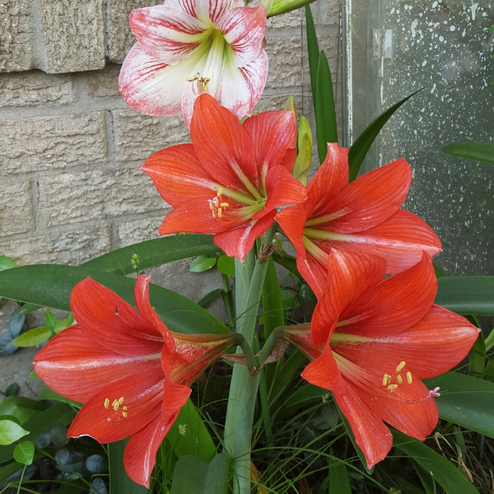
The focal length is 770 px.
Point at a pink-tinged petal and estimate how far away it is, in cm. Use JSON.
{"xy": [415, 347], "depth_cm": 55.4}
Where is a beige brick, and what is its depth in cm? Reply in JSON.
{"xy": [96, 196], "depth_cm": 101.9}
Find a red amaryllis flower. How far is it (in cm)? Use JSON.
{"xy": [382, 347], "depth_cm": 56.2}
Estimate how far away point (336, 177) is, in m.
0.559
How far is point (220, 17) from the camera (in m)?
0.622
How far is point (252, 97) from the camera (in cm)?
62.1
